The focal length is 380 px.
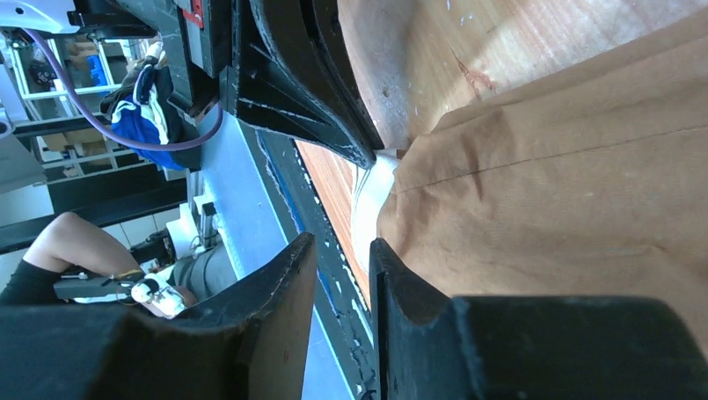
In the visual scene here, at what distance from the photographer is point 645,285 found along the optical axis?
125mm

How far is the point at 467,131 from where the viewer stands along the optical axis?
0.162 meters

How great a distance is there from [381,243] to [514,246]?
6.5cm

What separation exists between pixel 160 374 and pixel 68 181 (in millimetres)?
5732

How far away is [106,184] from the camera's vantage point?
4.678 metres

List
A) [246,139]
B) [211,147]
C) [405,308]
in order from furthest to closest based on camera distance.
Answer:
1. [211,147]
2. [246,139]
3. [405,308]

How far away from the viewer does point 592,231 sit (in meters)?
0.136

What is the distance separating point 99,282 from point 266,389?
96.1 cm

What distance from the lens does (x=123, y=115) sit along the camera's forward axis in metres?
0.795

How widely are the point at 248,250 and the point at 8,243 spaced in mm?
4682

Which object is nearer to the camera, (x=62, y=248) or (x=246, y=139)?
(x=246, y=139)

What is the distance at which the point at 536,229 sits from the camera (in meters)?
0.151

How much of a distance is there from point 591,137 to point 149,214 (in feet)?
15.615

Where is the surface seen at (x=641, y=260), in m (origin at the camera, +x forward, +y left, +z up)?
(0.125, -0.097, -0.020)

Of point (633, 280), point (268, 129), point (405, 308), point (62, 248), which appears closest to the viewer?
point (405, 308)

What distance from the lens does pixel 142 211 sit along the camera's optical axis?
13.822ft

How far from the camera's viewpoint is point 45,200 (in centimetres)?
462.4

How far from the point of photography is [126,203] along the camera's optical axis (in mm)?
4312

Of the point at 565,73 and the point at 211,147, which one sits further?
the point at 211,147

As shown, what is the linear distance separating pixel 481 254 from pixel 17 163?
106.7cm

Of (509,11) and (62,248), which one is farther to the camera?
(62,248)

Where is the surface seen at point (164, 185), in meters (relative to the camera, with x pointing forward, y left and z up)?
(4.651, 2.342, 0.174)

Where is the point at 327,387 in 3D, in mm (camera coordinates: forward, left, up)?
(481, 33, -238)
